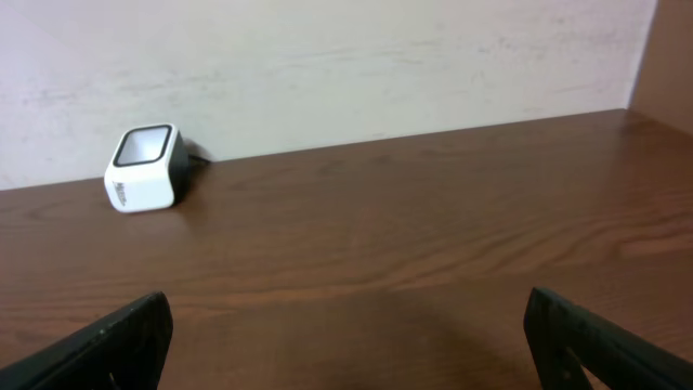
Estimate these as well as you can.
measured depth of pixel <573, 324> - 76mm.
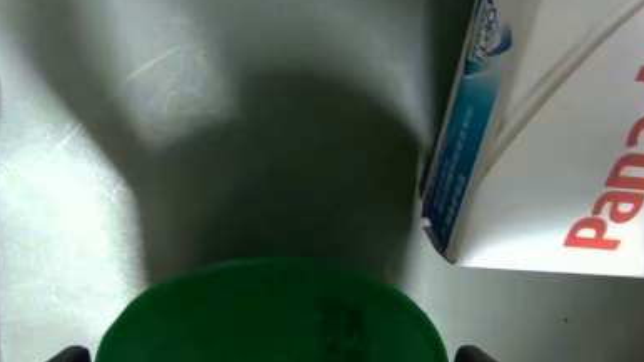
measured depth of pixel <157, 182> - 117mm.
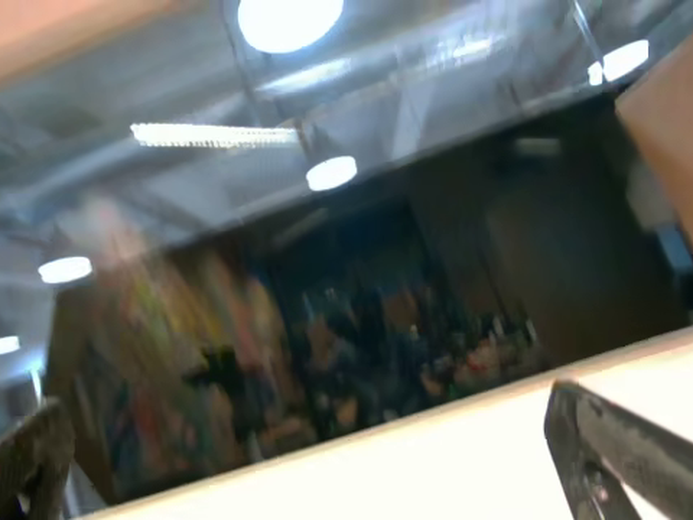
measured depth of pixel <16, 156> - 1538mm.
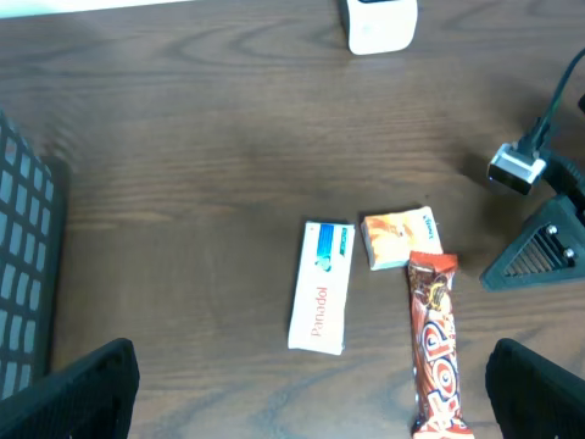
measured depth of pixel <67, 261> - 426mm.
